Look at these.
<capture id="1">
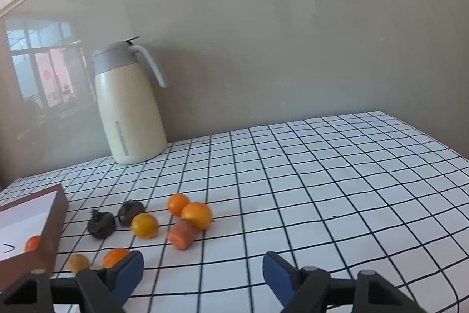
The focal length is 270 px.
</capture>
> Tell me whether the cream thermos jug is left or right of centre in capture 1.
Left
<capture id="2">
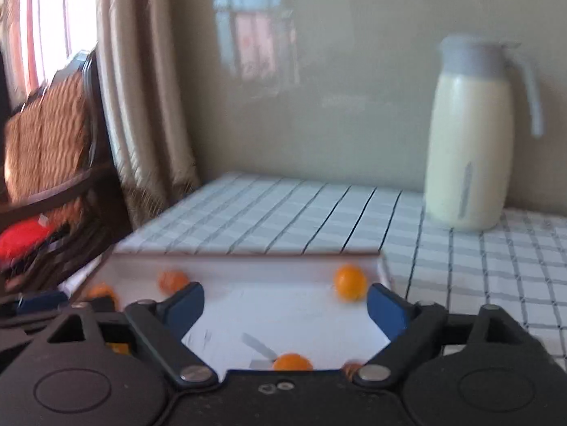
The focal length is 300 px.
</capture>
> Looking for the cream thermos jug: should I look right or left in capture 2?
Right
